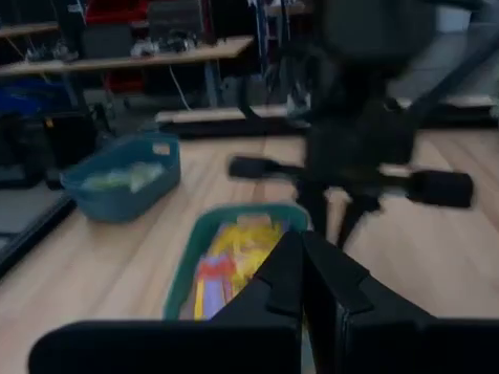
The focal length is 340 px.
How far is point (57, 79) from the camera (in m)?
2.80
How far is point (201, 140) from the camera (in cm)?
65.3
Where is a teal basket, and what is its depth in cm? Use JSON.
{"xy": [111, 205], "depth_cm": 41.0}
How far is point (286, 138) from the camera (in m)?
0.62
